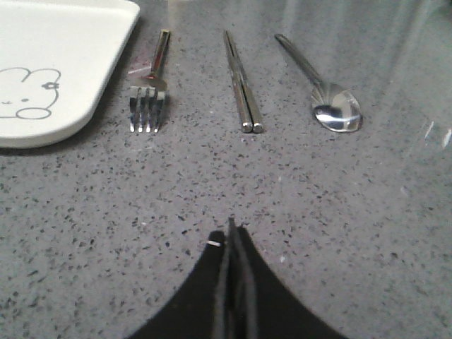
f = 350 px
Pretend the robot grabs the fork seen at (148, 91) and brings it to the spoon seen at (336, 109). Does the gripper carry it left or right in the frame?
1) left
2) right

2

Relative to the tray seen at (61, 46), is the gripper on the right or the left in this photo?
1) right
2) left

1

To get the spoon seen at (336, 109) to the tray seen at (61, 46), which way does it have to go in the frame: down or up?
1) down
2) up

2

